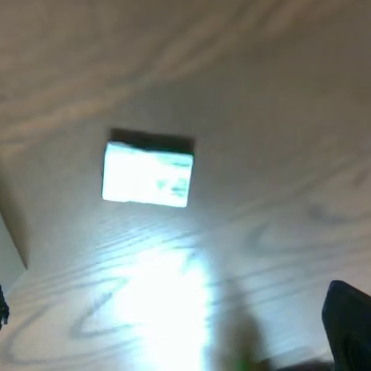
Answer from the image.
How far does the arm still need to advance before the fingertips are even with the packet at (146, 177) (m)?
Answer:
About 0.228 metres.
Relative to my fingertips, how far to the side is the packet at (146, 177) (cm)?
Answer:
1.3 centimetres to the left, approximately.
